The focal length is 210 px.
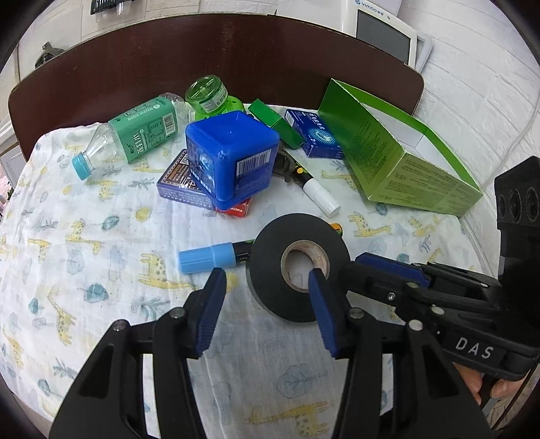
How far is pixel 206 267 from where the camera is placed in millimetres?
135

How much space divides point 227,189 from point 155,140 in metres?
0.144

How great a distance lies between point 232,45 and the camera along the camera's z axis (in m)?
0.197

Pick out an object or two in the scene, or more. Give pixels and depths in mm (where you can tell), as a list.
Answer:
- dark headboard (203, 51): 193 mm
- white-capped marker (317, 192): 194 mm
- light blue cap (206, 258): 134 mm
- blue cube box (233, 155): 118 mm
- open green carton (405, 159): 150 mm
- water bottle (135, 135)

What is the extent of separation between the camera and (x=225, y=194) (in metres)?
0.139

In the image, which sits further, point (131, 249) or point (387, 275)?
point (131, 249)

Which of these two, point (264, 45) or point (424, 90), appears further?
point (424, 90)

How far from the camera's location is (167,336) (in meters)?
0.061

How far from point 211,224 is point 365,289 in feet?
0.416

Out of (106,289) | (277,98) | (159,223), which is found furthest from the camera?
(277,98)

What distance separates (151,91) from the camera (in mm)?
214

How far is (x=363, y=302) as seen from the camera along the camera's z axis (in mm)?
147

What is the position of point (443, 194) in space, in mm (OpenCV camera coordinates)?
(226, -35, 199)

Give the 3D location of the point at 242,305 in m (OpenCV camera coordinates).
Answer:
(-0.019, 0.057, 0.133)

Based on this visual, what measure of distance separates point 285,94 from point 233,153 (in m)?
0.229

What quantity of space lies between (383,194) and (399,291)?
0.421 feet

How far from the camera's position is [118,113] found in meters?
0.217

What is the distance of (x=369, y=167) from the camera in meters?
0.195
